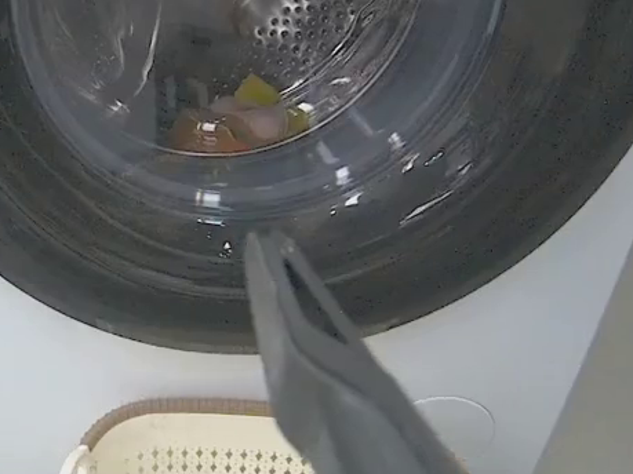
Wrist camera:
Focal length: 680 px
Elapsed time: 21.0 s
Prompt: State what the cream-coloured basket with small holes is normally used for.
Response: It is normally used for holding or carrying things such as laundry.

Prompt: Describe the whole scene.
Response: A grey gripper reaches toward the round, dark-rimmed door of a white laundry machine. Some colourful items can be seen through the glass, near a metal drum with holes. A cream basket with a brown rim sits below the door.

Prompt: The washing machine door at (261, 6) and the spot at pixel (134, 411): which of them is farther from the lens?
Response: The spot at pixel (134, 411).

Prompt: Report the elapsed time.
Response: 21.0 seconds

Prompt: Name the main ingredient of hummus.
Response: Chickpeas

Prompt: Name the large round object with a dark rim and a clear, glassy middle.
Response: It is the door of a front-loading washing machine or dryer.

